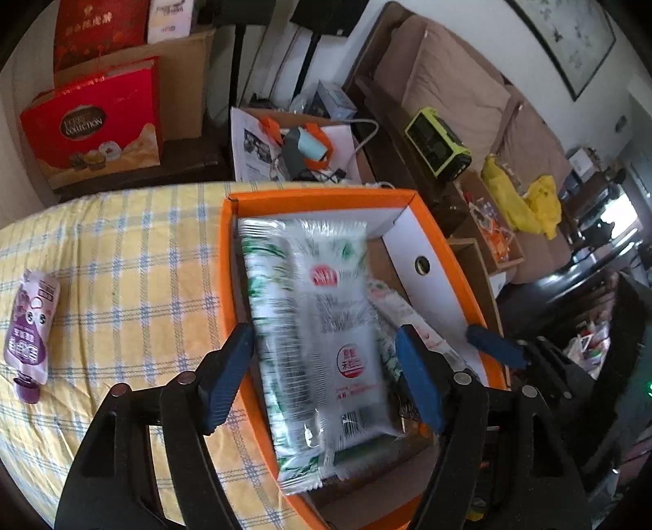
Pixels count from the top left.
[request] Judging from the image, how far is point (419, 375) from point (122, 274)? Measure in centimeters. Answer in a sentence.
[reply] Between point (419, 375) and point (122, 274), the distance is 23.3 centimeters.
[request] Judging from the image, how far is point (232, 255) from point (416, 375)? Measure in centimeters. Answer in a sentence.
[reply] Between point (232, 255) and point (416, 375), the distance is 11.9 centimeters.
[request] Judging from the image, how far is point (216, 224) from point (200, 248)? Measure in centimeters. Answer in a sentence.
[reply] Between point (216, 224) and point (200, 248), the distance is 3.0 centimeters.
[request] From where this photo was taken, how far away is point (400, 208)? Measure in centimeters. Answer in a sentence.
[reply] The z-distance from the camera to point (400, 208) is 23.5 centimeters.
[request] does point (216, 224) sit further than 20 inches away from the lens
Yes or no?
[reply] no
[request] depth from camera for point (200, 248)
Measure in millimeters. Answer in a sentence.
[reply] The z-distance from the camera to point (200, 248) is 208 millimeters.
